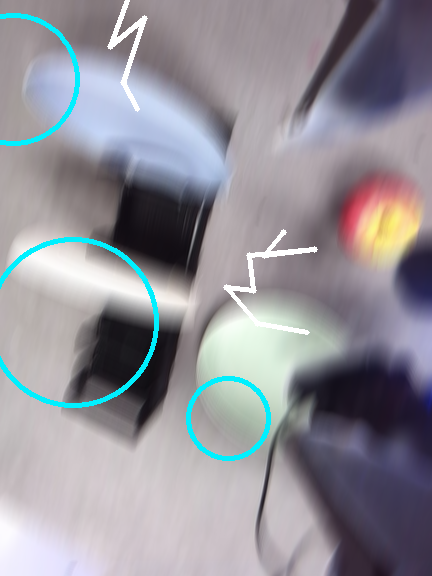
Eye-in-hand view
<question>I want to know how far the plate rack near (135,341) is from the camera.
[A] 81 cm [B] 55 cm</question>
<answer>[B] 55 cm</answer>
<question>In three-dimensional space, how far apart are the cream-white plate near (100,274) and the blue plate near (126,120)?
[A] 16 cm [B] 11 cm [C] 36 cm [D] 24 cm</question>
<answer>[A] 16 cm</answer>
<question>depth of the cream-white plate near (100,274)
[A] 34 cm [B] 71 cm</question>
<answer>[A] 34 cm</answer>
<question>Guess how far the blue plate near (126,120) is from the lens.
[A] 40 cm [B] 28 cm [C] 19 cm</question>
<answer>[A] 40 cm</answer>
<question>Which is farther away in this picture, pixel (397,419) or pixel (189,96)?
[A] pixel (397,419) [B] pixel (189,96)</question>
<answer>[B] pixel (189,96)</answer>
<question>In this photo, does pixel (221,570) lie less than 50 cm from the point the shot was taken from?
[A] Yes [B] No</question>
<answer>[B] No</answer>
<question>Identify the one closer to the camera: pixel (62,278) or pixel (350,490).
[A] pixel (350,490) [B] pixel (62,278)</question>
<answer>[A] pixel (350,490)</answer>
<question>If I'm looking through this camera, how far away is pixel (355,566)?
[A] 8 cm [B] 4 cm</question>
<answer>[A] 8 cm</answer>
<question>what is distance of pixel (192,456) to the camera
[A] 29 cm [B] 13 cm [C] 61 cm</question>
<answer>[C] 61 cm</answer>
